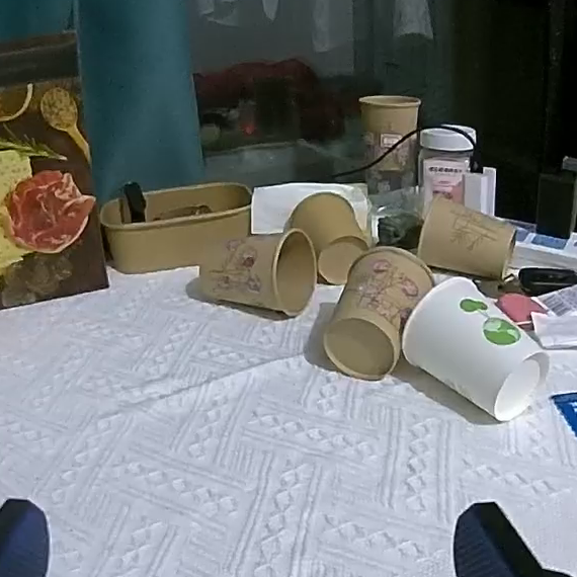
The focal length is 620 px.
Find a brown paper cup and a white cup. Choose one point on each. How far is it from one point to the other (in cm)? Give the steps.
Brown paper cup: pixel (387, 279), depth ≈ 43.6 cm
White cup: pixel (460, 339), depth ≈ 37.6 cm
Difference across the image ≈ 5.5 cm
Depth difference = 43.6 - 37.6 = 6.0 cm
Straight-line distance = √(difference across the image² + depth difference²) = √(5.5² + 6.0²) = 8.1 cm
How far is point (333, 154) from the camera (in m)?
1.165
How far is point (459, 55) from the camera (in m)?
1.177
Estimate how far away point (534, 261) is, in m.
0.556
